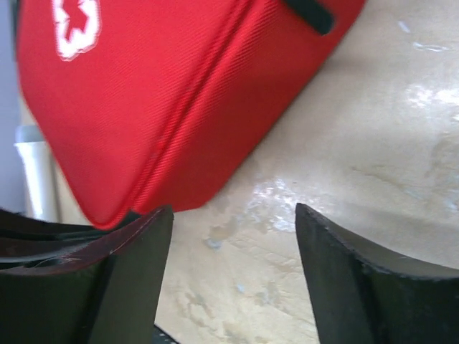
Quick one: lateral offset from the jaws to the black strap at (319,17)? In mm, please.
right: 44 mm

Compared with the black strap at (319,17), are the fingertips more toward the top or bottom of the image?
bottom

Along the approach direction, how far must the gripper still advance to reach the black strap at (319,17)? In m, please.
0.072 m

